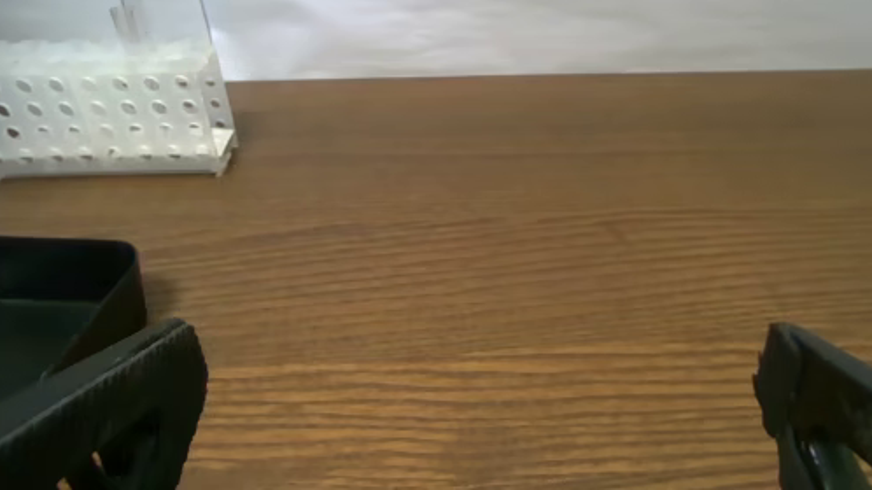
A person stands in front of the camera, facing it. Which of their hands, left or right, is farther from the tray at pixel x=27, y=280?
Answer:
left
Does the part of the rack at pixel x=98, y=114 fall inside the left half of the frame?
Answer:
yes
